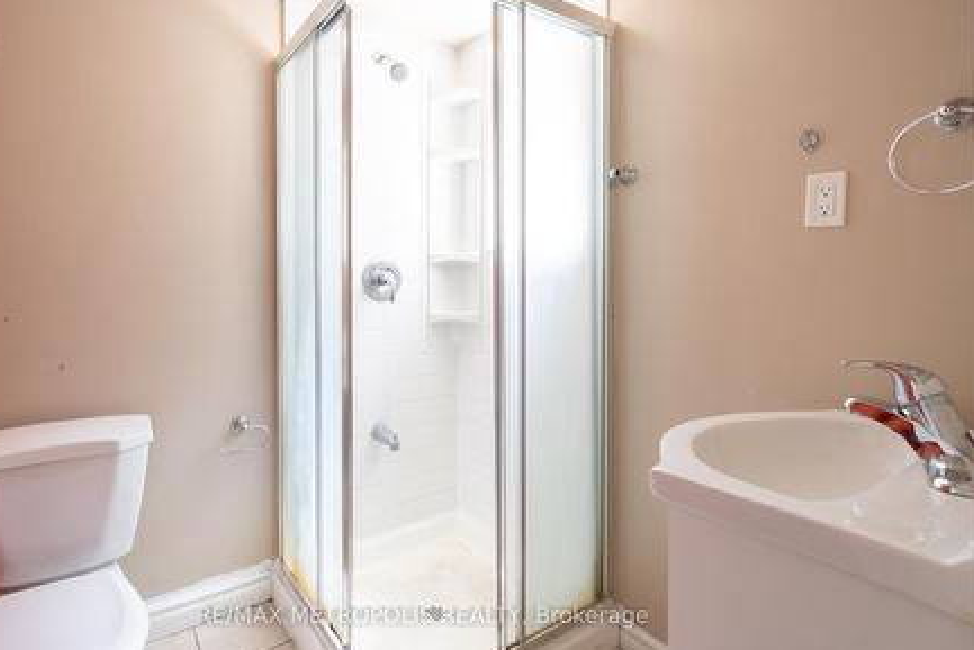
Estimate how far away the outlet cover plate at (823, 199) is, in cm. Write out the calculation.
Endpoints: (825, 171), (825, 228)
Real size ≈ 12.9 cm
Size in pixels = 228 - 171 = 57 px
Focal length ≈ 490 px
Depth = focal length * real size / size in pixels = 490 * 12.9 / 57 = 110.9 cm
